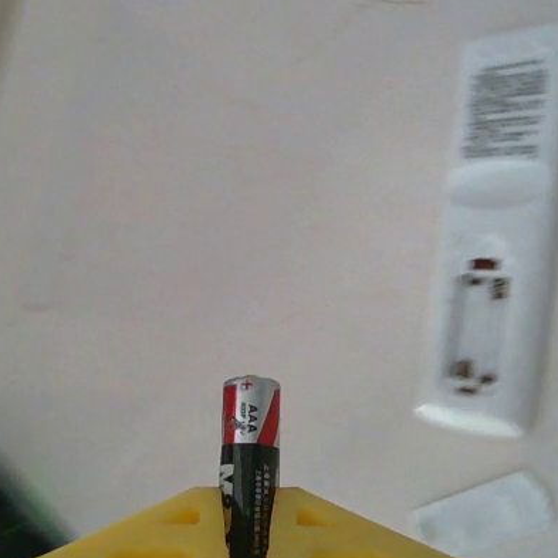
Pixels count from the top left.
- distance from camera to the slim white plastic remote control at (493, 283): 24.2cm
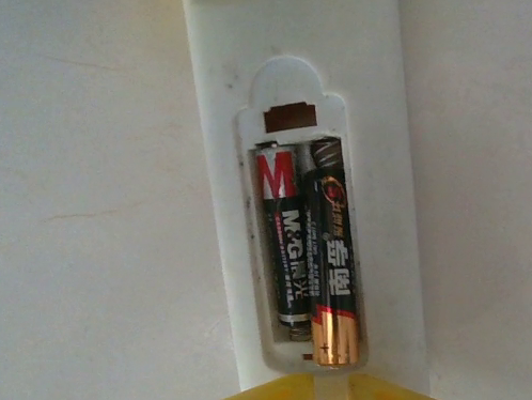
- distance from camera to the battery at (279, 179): 9.4cm
